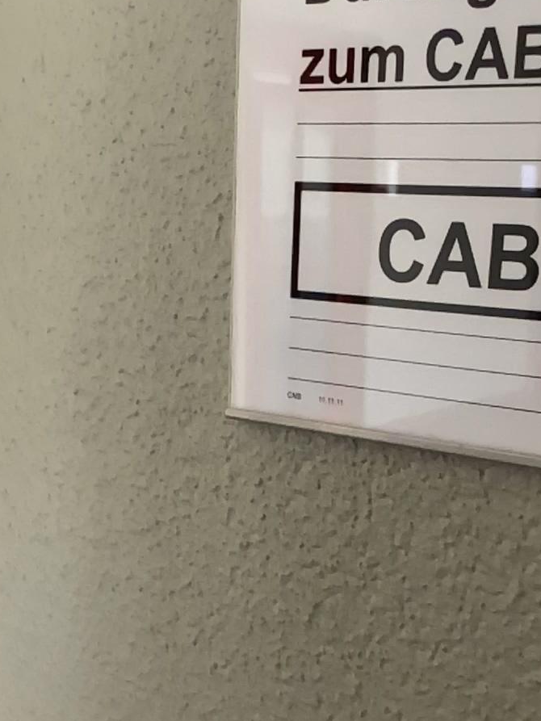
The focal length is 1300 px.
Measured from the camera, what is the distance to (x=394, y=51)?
52 centimetres

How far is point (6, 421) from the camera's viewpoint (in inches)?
26.6

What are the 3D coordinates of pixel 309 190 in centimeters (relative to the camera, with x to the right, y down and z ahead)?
(2, -7, 55)

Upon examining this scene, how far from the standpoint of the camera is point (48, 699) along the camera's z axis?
67 cm

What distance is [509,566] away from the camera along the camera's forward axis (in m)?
0.52

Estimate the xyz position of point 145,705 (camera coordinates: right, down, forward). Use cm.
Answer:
(-6, 17, 64)

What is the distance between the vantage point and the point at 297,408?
565 millimetres

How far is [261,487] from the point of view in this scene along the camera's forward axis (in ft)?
1.92

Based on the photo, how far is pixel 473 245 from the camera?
20.0 inches

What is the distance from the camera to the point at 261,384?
0.58m

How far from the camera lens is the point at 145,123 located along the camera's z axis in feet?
1.99

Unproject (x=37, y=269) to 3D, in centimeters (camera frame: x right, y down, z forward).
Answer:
(-12, -4, 65)
